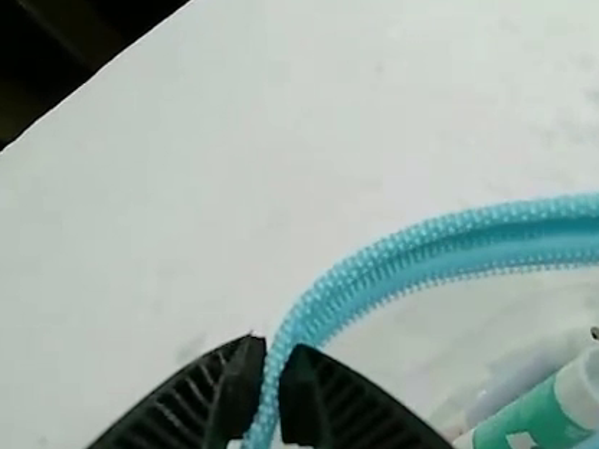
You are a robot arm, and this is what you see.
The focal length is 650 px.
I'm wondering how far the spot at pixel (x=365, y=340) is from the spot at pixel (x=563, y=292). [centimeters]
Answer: about 9.7 centimeters
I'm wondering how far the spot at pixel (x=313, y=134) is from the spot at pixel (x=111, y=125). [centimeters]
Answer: about 14.8 centimeters
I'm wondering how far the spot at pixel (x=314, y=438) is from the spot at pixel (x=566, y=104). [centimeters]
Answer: about 27.0 centimeters
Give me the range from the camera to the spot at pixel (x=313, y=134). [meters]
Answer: about 0.380 meters
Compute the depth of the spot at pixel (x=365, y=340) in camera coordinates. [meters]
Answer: about 0.326 meters
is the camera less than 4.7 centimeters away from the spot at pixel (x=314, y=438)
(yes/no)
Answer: no
